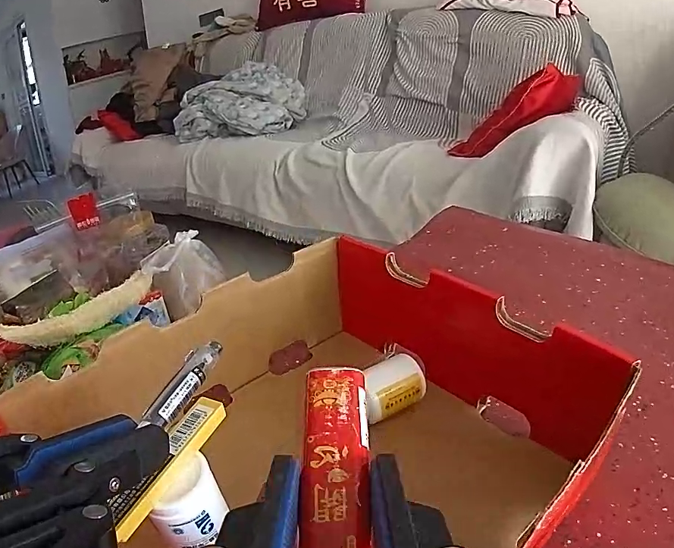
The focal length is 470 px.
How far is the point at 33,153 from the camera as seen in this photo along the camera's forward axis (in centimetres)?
415.2

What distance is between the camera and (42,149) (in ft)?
13.663

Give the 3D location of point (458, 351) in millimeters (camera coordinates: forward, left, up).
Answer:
(305, -82, -51)

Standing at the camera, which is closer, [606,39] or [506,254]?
[506,254]

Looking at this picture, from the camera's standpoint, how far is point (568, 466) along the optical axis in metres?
0.251

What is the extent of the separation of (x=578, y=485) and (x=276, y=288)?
0.797 ft

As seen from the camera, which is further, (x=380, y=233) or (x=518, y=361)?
(x=380, y=233)

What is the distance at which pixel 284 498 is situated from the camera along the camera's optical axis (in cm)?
9.3

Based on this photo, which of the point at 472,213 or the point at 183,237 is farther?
the point at 183,237

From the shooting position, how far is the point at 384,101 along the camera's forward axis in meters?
1.781

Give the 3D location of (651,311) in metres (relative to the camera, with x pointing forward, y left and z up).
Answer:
(0.402, -0.323, -0.026)

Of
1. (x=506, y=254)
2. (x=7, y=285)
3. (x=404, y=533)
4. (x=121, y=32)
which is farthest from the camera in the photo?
(x=121, y=32)

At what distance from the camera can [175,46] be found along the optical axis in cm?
247.5

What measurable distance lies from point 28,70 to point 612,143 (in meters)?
5.291

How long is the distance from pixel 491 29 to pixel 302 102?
85.1 cm

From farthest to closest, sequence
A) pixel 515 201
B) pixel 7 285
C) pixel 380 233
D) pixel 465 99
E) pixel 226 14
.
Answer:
pixel 226 14
pixel 465 99
pixel 380 233
pixel 515 201
pixel 7 285

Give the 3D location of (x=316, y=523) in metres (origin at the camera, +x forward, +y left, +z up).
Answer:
(0.104, 0.005, -0.061)

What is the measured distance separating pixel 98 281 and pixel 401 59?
1.487 m

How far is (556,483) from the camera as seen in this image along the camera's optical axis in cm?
24.2

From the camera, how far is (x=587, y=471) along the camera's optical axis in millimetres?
177

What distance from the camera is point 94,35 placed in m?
3.718

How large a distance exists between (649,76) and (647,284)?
1497mm

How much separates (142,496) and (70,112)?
466.5cm
